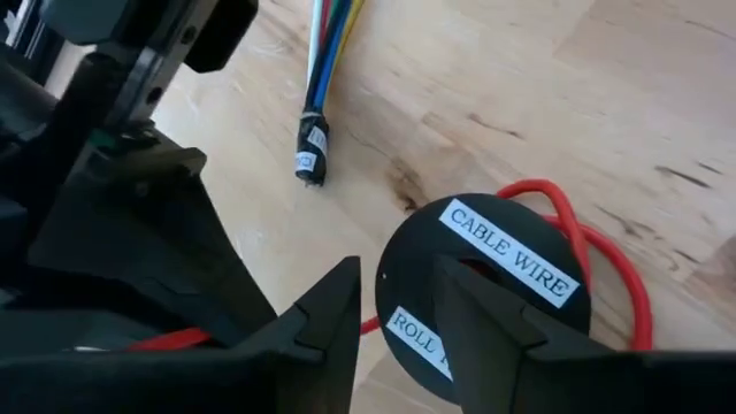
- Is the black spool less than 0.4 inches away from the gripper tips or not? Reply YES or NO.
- NO
